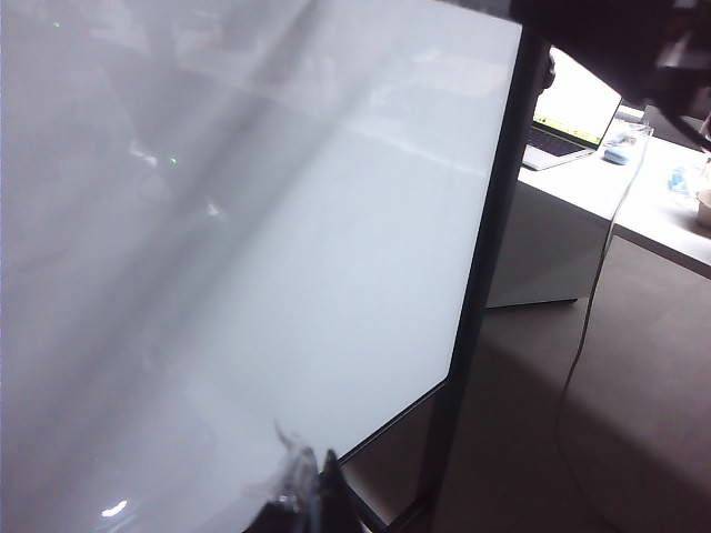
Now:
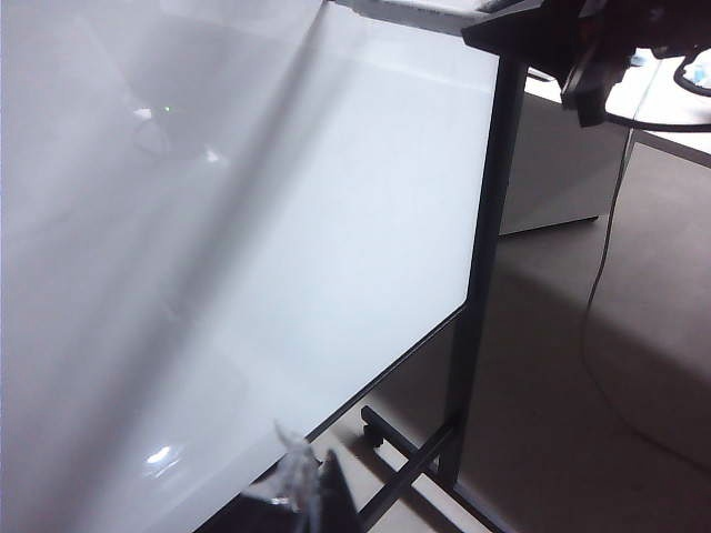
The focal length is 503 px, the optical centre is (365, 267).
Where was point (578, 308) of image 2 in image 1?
[554, 388]
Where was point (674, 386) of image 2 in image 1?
[647, 479]
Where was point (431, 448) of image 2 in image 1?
[399, 526]
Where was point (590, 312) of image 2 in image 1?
[566, 394]
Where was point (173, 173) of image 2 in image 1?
[171, 223]
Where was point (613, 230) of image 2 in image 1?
[592, 314]
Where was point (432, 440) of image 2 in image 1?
[401, 518]
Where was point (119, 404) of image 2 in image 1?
[79, 455]
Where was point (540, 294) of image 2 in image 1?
[518, 371]
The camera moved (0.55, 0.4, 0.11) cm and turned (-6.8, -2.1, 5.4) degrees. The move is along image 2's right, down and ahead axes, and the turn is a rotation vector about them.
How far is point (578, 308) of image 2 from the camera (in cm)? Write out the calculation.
In image 1: (554, 388)
Lens distortion: small
With the camera's turn undone = (554, 388) rotated by (6.8, 2.1, -5.4) degrees = (579, 309)
Disparity in x = 579 - 578 = 1 px, too small to triangulate
Depth by eye: about 162.0 cm
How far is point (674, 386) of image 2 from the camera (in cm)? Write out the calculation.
In image 1: (647, 479)
Lens distortion: small
With the camera's turn undone = (647, 479) rotated by (6.8, 2.1, -5.4) degrees = (676, 388)
Disparity in x = 676 - 674 = 2 px, too small to triangulate
Depth by eye: about 138.7 cm
